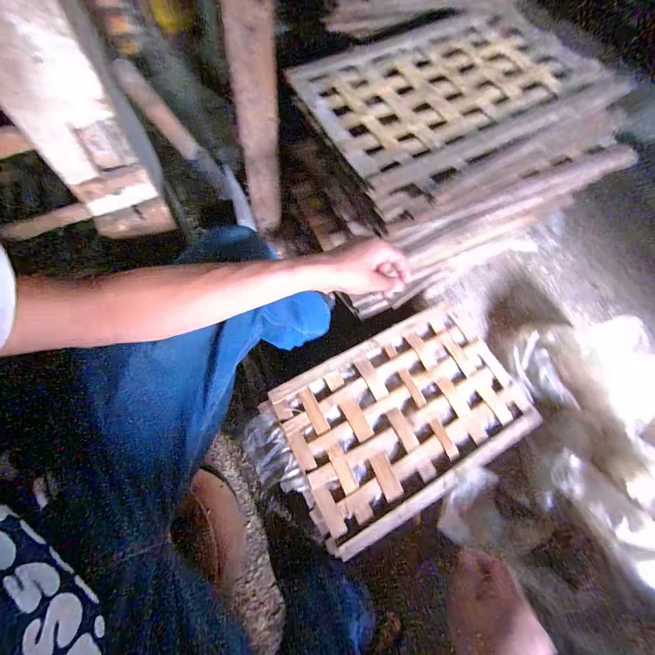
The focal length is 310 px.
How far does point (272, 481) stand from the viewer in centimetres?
67.0

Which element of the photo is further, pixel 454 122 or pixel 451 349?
pixel 451 349

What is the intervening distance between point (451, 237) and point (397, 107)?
0.944 ft

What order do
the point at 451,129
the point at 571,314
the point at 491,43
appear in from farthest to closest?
the point at 571,314 > the point at 491,43 > the point at 451,129

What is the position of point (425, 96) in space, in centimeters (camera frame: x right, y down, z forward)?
(18.1, -43.4, 57.5)

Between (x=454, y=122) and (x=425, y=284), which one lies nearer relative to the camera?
(x=454, y=122)

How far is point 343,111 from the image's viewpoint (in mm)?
560

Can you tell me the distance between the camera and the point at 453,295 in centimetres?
97.5

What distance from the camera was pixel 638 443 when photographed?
70.5cm

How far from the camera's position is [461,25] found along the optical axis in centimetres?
66.9

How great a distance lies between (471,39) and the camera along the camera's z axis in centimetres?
64.8

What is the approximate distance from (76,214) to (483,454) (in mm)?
822

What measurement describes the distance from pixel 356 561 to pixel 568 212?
46.78 inches

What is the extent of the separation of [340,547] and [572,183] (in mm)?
884

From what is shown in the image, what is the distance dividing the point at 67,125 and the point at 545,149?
0.73m

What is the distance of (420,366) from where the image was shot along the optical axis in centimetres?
78.8

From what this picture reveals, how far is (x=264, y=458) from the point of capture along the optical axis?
686mm

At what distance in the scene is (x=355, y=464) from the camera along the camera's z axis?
2.233 ft

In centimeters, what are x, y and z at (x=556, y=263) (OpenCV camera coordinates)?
(73.5, -20.9, 103.1)

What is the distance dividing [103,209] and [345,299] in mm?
573

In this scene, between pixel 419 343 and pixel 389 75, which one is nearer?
pixel 389 75

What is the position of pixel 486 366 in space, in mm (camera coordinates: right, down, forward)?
(390, 96, 793)

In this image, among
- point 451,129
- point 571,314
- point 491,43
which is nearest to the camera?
point 451,129
